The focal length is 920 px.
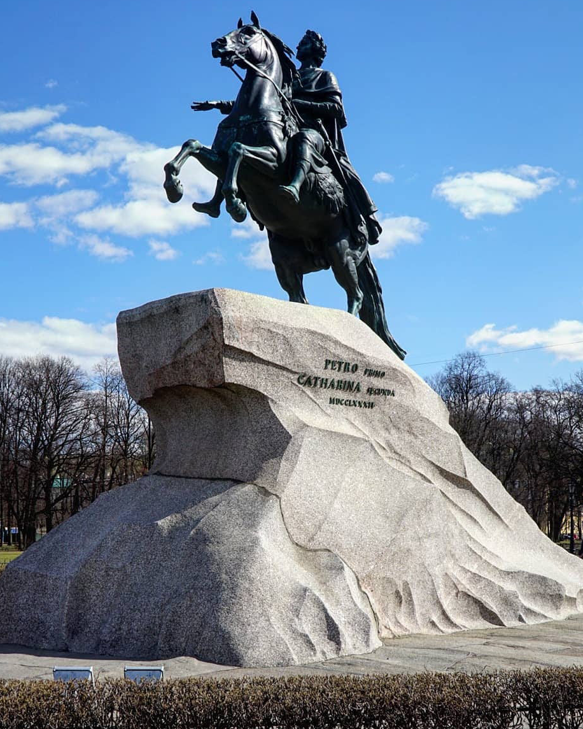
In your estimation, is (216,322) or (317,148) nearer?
(216,322)

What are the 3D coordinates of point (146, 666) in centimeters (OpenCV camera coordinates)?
(-102, 211, 646)

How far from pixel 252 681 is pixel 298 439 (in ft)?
12.1

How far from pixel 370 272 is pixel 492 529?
4.18m

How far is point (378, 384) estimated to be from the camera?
30.7 ft

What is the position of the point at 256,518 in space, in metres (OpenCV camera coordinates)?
(-0.29, 1.27, 7.63)

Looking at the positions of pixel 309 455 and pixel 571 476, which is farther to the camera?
pixel 571 476

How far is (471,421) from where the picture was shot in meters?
39.1

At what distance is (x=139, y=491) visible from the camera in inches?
338

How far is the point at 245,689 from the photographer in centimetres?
438

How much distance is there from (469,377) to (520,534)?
36.5 meters

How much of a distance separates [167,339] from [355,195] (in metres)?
4.91

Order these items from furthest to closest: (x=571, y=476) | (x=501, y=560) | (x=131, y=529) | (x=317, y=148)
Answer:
(x=571, y=476) → (x=317, y=148) → (x=501, y=560) → (x=131, y=529)

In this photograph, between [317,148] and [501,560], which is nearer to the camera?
[501,560]

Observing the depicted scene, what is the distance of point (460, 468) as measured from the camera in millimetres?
9848

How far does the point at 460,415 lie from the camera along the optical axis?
40.8m

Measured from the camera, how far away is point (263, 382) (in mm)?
8281

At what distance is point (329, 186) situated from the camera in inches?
461

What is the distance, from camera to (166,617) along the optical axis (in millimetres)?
7176

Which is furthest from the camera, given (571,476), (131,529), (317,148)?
(571,476)

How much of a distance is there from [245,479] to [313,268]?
16.2 feet

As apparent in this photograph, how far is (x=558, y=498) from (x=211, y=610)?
40538mm

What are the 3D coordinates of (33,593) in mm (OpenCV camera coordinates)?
(-2224, 1970, 7946)
